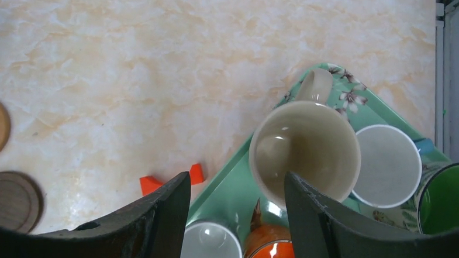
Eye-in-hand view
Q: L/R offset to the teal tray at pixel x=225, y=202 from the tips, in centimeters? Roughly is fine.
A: Maybe 2 centimeters left.
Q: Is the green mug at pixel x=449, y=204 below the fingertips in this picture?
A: Yes.
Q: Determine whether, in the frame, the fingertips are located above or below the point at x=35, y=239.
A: In the frame, the fingertips are above the point at x=35, y=239.
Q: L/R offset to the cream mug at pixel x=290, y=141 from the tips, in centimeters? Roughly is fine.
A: Maybe 6 centimeters right.
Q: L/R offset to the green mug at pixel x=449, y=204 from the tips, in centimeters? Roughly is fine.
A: Maybe 25 centimeters right.
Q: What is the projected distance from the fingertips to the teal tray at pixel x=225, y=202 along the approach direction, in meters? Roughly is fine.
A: Around 0.08 meters forward.
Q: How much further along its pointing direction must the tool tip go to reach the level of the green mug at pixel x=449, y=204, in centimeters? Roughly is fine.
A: 6 centimeters along the approach axis.
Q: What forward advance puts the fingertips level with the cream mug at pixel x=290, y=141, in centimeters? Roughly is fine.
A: Roughly 13 centimeters ahead of the tips.
